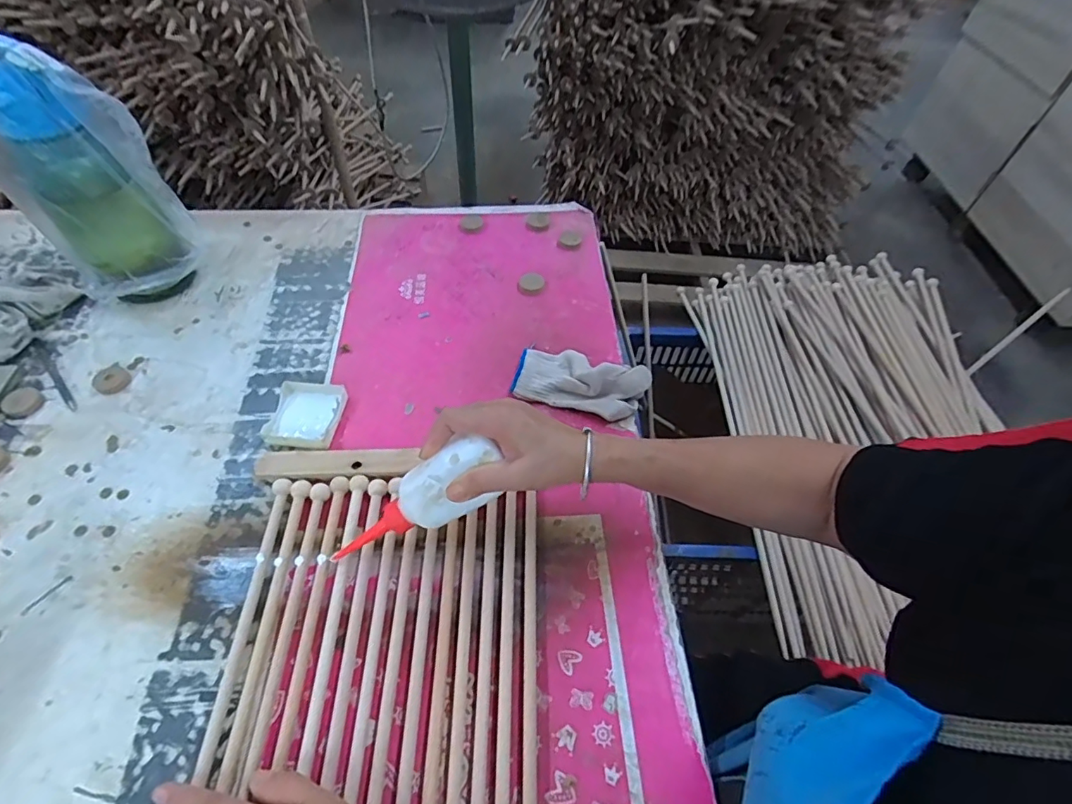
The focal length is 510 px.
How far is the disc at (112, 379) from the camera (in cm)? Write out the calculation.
Edges: (94, 388), (129, 372)
Actual size ~ 4.6 cm
Size in the image = sqrt((129 - 94)**2 + (388 - 372)**2) = 38 px
Depth = focal length * actual size / size in the image = 510 * 4.6 / 38 = 61.7 cm
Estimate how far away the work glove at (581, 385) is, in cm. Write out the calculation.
Edges: (519, 363), (644, 394)
Actual size ~ 15.0 cm
Size in the image = sqrt((644 - 519)**2 + (394 - 363)**2) = 129 px
Depth = focal length * actual size / size in the image = 510 * 15.0 / 129 = 59.3 cm
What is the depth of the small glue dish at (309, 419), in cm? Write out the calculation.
Edges: (264, 425), (338, 425)
Actual size ~ 8.2 cm
Size in the image = 338 - 264 = 74 px
Depth = focal length * actual size / size in the image = 510 * 8.2 / 74 = 56.5 cm
